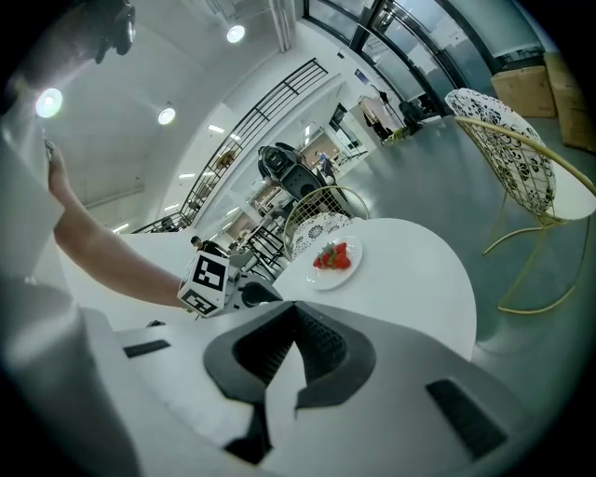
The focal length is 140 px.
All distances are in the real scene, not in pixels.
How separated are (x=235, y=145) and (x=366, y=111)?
4.09 meters

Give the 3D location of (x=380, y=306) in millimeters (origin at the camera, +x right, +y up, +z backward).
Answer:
(114, -99, -167)

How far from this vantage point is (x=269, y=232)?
3.09 meters

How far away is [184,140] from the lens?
3.35 m

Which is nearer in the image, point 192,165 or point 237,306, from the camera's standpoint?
point 237,306

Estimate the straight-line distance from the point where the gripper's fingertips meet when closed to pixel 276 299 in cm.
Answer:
20.2

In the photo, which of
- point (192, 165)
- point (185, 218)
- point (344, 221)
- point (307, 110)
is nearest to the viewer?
point (344, 221)

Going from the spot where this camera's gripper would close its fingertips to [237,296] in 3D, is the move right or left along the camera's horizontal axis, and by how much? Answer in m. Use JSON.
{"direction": "left", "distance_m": 0.107}

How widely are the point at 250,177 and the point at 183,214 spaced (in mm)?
3212

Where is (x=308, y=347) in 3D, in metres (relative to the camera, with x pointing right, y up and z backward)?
(0.008, -0.079, -0.083)

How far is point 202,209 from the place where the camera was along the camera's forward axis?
452.8cm

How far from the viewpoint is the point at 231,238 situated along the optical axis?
4770mm

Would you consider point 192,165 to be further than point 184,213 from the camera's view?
No

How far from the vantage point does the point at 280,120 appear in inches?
137.68

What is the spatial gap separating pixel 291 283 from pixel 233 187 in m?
4.96

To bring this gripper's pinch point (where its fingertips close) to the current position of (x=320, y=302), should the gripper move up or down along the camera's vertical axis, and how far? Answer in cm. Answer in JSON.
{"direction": "down", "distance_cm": 7.8}

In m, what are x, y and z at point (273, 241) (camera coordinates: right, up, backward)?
(-0.556, -0.150, -3.185)

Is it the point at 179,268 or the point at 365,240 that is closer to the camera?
the point at 365,240

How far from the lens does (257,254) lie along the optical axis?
2.33 meters

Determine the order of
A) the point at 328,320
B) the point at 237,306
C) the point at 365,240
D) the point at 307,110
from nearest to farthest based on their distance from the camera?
the point at 328,320
the point at 237,306
the point at 365,240
the point at 307,110

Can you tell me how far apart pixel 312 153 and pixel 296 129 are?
1.27 m

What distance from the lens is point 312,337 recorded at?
80 mm

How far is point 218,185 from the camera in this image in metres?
4.27

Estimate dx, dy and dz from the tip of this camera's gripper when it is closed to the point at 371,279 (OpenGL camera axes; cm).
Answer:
(13.0, -2.0, -10.8)

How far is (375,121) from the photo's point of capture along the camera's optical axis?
275.8cm

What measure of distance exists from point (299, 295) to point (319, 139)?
635.2cm

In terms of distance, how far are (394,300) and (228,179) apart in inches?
203.23
